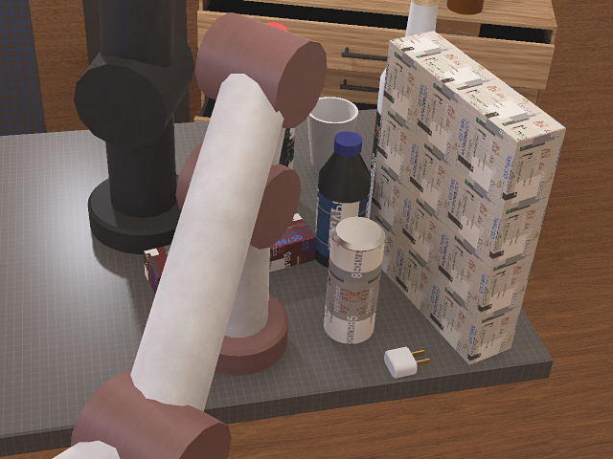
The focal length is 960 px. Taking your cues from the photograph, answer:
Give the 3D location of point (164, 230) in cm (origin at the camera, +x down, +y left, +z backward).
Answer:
(0.2, 16.0, -108.6)

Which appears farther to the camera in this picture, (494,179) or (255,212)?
(494,179)

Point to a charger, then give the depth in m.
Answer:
(403, 361), 0.961 m

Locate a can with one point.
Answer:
(353, 279)

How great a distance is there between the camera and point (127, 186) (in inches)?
42.28

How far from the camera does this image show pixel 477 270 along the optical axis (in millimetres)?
925

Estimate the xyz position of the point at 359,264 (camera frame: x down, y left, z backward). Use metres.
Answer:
(0.034, -0.052, -0.929)

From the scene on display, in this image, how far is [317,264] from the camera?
43.40 inches

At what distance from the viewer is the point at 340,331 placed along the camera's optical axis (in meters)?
0.99

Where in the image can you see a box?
(461, 190)

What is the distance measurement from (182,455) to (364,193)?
461 mm

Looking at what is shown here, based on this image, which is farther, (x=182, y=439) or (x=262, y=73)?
(x=262, y=73)

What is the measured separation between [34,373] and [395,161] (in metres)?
0.42

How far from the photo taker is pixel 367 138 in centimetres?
132.3

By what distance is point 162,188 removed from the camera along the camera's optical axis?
108.6cm

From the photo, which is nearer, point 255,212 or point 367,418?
point 255,212

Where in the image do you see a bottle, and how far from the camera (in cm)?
(341, 190), 102.9 cm

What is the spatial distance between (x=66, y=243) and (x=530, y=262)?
526 mm

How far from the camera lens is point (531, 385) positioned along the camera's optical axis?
2.10 meters

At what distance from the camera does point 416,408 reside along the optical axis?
6.671 feet

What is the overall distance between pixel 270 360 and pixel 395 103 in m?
0.29
